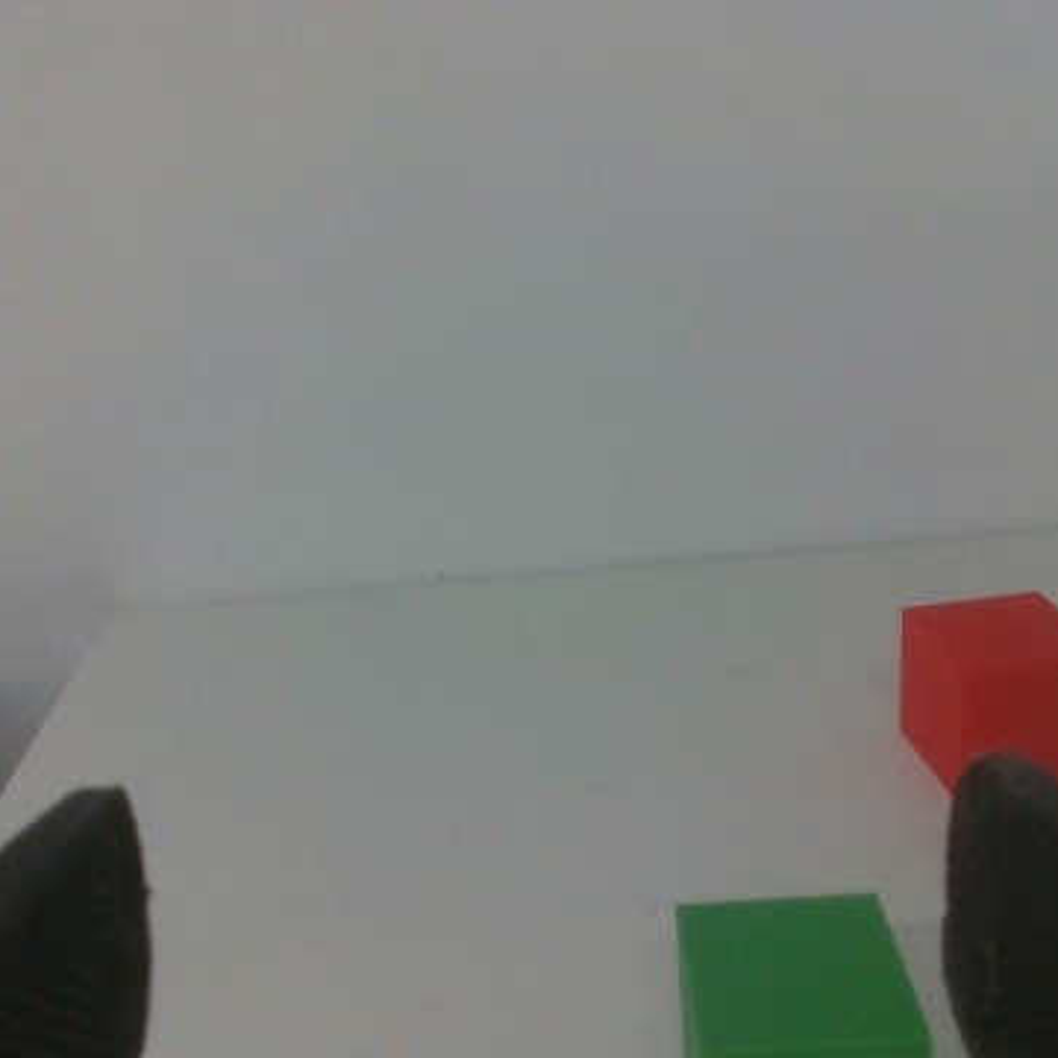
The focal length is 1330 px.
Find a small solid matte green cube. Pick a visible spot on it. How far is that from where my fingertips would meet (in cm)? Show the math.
Where the fingertips would meet: at (570, 855), depth ≈ 11.9 cm
Small solid matte green cube: at (797, 988), depth ≈ 30.9 cm
Ahead = object depth − fingertip depth = 30.9 − 11.9 = 19.0 cm
Right of the fingertips ≈ 5.8 cm
Down from the fingertips ≈ 7.6 cm
Straight-line distance = √(ahead² + right² + down²) = √(19.0² + 5.8² + 7.6²) = 21.3 cm
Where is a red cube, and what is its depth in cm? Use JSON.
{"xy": [1006, 665], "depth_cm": 43.9}
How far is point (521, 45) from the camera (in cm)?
57.9
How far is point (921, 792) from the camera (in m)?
0.46
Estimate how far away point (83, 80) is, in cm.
58.3
